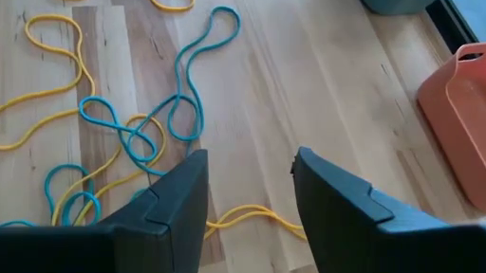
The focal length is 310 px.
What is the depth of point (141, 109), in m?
0.24
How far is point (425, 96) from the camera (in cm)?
30.1
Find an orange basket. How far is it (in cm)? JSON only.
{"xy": [470, 94], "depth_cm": 32.7}
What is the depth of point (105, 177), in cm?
21.6
